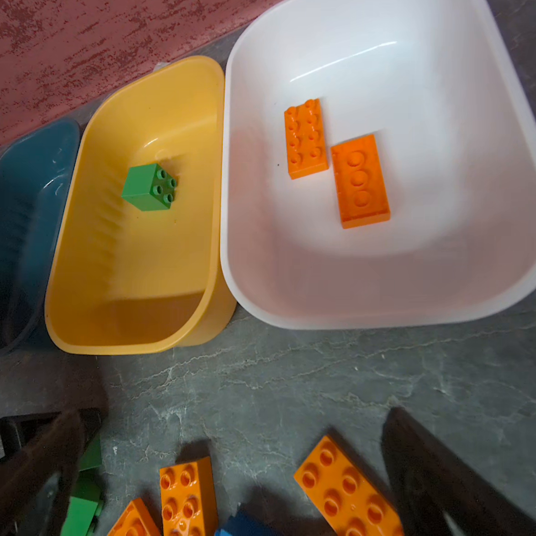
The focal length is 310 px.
Would you agree or disagree that, from the camera's view, the orange brick located at (362, 198) is not on the gripper's left?
A) disagree B) agree
B) agree
Would tapping the white plastic tub located at (402, 59) from the right move it closer to the middle of the image?
A) no B) yes
B) yes
To get the orange brick located at (362, 198) out of the picture by the longest sideways route, do I slide it right or left?
A) right B) left
B) left
